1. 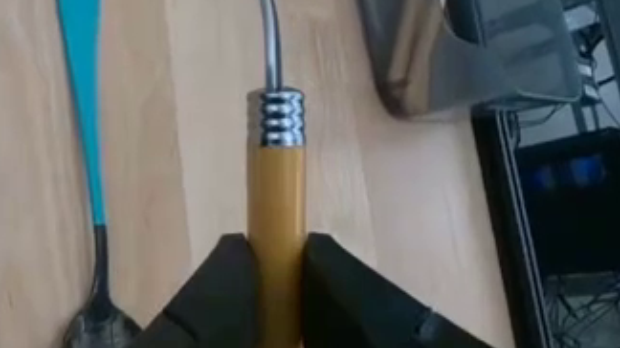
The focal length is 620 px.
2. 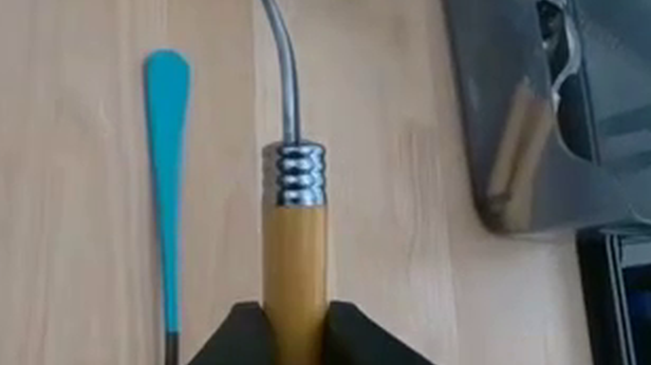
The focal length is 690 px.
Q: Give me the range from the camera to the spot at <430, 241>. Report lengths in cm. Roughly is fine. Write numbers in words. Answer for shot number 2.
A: thirty-eight centimetres
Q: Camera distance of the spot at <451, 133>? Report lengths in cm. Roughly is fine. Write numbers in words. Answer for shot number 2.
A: forty-two centimetres
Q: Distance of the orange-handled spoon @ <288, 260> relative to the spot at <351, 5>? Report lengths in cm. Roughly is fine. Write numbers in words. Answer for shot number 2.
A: thirty centimetres
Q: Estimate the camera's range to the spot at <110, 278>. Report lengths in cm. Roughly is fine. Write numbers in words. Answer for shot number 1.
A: twenty-three centimetres
